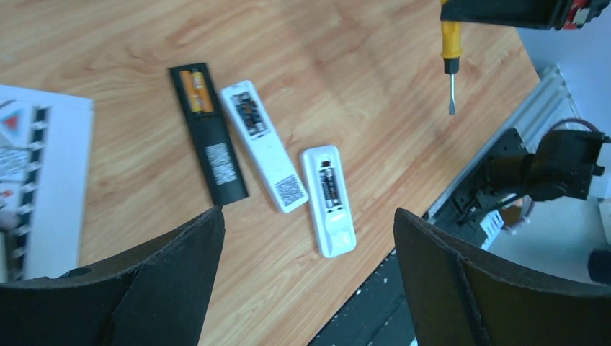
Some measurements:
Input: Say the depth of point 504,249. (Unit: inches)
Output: 20.8 in.
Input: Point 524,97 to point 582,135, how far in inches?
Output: 8.4 in.
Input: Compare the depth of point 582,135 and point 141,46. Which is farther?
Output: Point 582,135.
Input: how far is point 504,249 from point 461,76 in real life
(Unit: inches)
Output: 11.8 in.
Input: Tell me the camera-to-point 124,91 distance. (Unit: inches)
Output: 11.8 in.
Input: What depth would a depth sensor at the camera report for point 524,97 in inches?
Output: 22.8 in.
